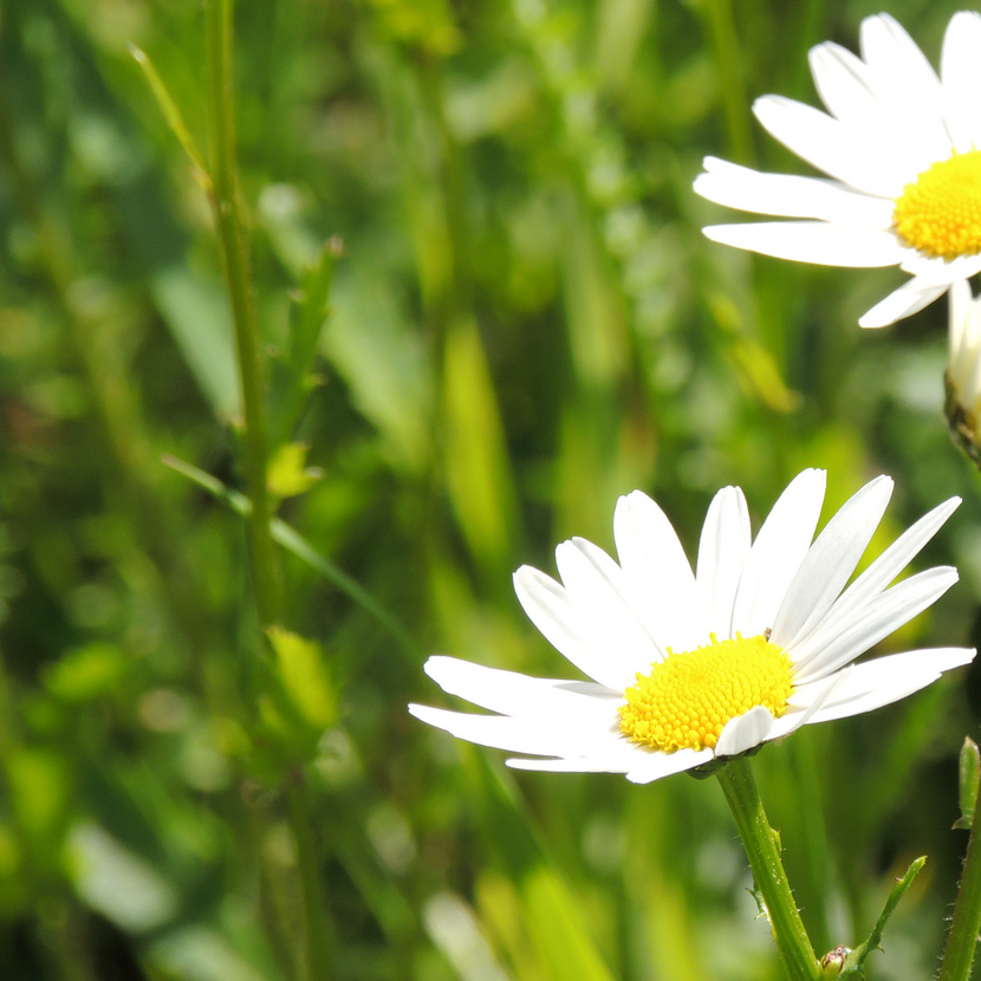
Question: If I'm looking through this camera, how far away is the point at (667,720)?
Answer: 0.189 meters

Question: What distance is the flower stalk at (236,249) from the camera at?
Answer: 0.211 meters

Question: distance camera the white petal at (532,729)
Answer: 0.192 meters

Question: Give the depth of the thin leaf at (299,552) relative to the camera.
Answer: 0.224 meters

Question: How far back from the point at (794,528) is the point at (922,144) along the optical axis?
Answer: 0.031 meters

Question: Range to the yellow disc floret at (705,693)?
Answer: 0.190 meters

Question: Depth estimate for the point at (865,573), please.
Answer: 0.193 meters

